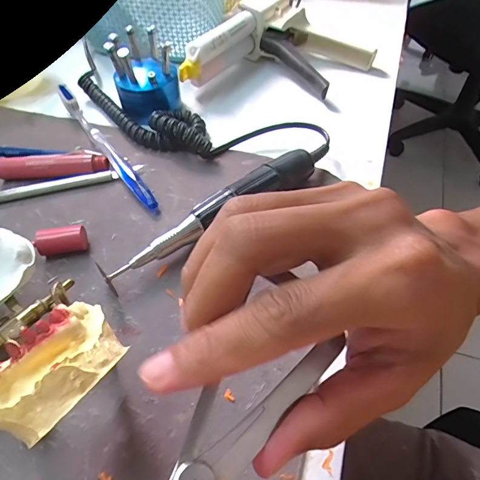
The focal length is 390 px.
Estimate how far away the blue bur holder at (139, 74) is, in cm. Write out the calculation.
Edge pixels: (130, 24), (156, 110)
Real size across the line of sight ≈ 8.5 cm
Size in the image = √((156 - 130)² + (110 - 24)²) = 90 px
Depth = focal length × real size / size in the image = 390 × 8.5 / 90 = 36.8 cm
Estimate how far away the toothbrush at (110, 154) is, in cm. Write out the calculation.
Edge pixels: (57, 88), (157, 211)
Real size across the line of sight ≈ 13.7 cm
Size in the image = √((157 - 57)² + (211 - 88)²) = 159 px
Depth = focal length × real size / size in the image = 390 × 13.7 / 159 = 33.6 cm
